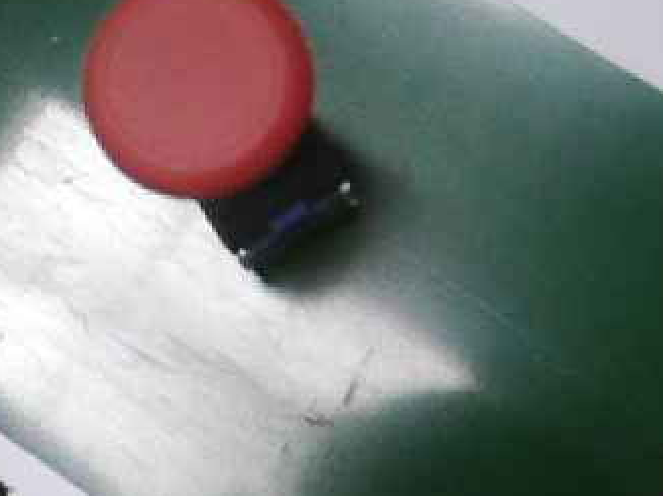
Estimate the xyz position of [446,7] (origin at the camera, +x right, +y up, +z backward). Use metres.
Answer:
(0.027, 0.056, -0.235)

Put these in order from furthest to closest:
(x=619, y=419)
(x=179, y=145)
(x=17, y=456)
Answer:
(x=17, y=456) > (x=619, y=419) > (x=179, y=145)

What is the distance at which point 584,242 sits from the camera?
0.731ft

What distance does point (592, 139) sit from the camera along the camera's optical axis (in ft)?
0.743

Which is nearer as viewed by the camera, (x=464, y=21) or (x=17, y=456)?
(x=464, y=21)

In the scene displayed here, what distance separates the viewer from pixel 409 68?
0.233 m

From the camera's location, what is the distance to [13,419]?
228 millimetres

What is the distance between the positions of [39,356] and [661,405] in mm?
139

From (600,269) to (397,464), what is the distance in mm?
62

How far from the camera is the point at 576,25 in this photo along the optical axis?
0.996 feet

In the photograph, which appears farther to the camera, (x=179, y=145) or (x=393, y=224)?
(x=393, y=224)

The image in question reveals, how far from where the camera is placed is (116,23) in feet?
0.361

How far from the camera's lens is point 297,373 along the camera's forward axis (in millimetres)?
224

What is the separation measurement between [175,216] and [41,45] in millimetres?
54

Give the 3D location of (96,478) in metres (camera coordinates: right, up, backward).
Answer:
(-0.053, -0.052, -0.224)

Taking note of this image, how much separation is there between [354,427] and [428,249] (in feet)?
0.142

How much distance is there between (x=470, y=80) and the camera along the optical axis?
23.1 cm

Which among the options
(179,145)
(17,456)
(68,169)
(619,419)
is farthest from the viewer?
(17,456)

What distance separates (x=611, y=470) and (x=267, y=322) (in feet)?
0.267

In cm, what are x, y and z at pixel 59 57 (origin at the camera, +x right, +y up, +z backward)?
(-6.5, 4.6, -24.3)

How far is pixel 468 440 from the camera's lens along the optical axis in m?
0.218

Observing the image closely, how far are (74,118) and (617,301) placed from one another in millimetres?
132
